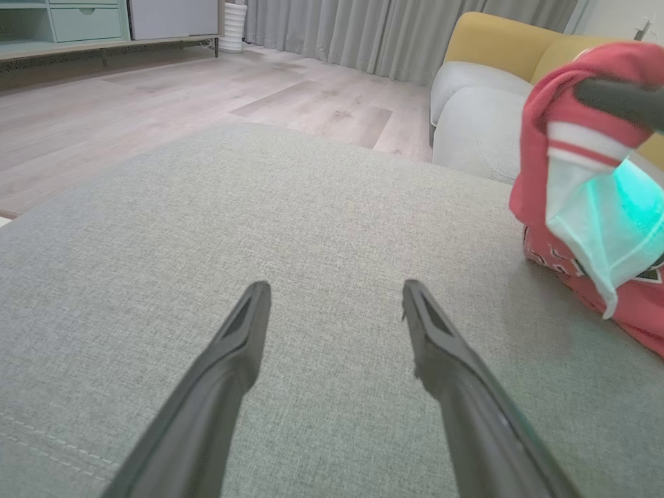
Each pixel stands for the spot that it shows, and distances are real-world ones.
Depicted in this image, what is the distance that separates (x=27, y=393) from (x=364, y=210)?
0.263m

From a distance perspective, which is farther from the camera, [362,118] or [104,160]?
[362,118]

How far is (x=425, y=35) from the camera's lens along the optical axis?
3212mm

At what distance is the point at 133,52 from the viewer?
235.6 centimetres

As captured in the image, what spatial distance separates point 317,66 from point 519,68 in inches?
67.56

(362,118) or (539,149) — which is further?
(362,118)

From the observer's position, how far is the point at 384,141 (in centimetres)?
175.4

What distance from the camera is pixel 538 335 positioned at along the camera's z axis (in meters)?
0.224

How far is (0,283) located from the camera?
0.670 feet

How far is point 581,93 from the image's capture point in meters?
0.158

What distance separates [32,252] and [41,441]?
13.5 centimetres

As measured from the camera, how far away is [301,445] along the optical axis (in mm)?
159

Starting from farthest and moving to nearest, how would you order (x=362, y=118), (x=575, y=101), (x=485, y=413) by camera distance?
1. (x=362, y=118)
2. (x=575, y=101)
3. (x=485, y=413)

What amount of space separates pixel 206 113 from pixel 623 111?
5.632 ft

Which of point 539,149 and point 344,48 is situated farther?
point 344,48

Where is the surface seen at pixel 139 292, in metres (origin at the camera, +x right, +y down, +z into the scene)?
(-0.121, 0.028, 0.210)

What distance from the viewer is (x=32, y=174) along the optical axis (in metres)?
0.945

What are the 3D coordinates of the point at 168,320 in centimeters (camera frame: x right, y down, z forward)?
(-9.6, 4.2, 19.7)

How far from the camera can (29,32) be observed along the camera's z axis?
1474 millimetres

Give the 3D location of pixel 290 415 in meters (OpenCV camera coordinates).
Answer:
(-0.021, 0.085, 0.168)

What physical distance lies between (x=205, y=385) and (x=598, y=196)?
0.738 feet

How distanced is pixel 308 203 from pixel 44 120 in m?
1.471

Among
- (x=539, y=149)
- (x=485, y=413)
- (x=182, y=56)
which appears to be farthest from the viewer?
(x=182, y=56)
